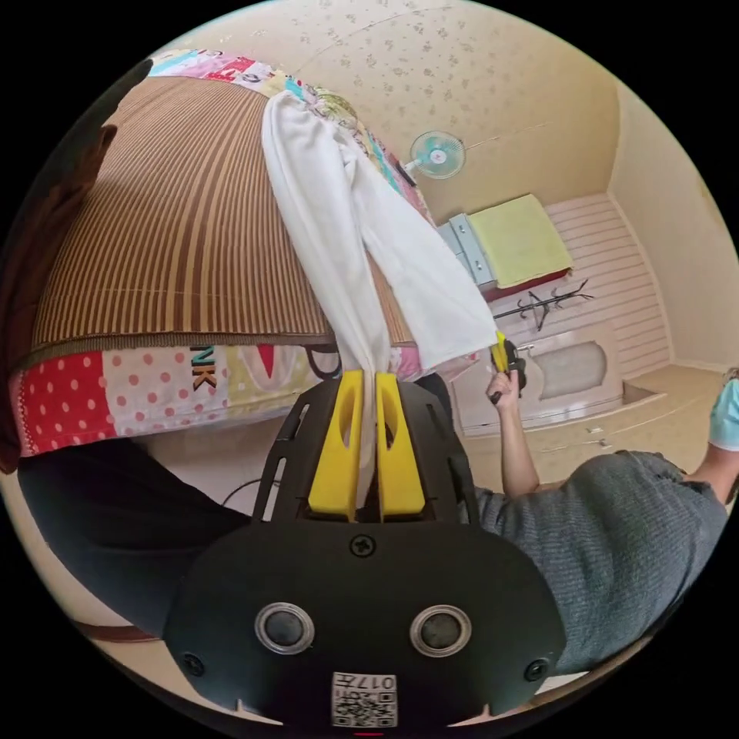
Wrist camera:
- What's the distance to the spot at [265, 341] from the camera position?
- 26.6 cm
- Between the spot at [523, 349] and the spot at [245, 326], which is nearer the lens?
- the spot at [245, 326]
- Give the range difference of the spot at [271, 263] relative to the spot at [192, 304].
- 9.8 cm
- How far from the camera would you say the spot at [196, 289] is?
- 19.4 cm
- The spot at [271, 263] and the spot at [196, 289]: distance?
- 12.9 cm
